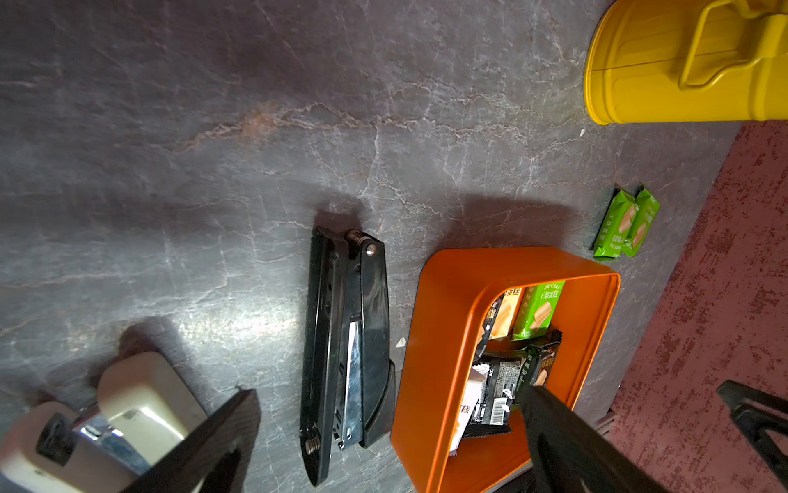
[request] Coming at the green packet at 647,202 from the side nearest the gripper: is that from the left or right in the image?
[reply] left
[request] From the camera's view, to which side is the gripper displaced from the green packet at 647,202, right or left?
[reply] left
[request] If a second camera were placed far out along the first camera's view direction, facing back at it, which object would it see as more distant, the green packet at 647,202 or the long black metal stapler at 349,401?
[reply] the long black metal stapler
